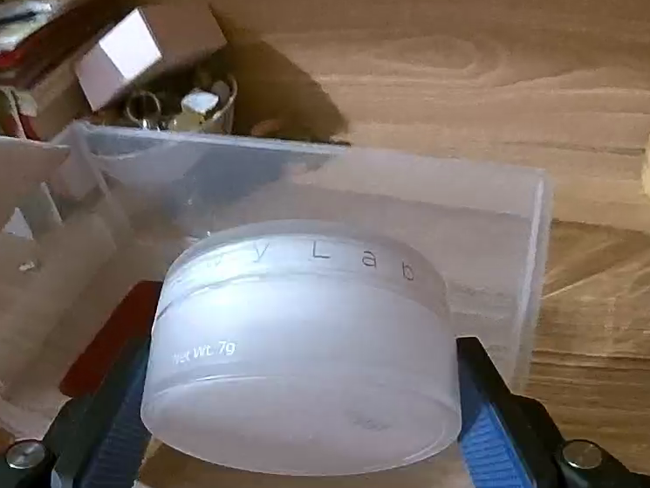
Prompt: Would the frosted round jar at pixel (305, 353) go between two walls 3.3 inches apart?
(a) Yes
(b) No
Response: a

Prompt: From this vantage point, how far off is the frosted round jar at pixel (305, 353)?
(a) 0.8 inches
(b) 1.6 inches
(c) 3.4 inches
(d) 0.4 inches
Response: c

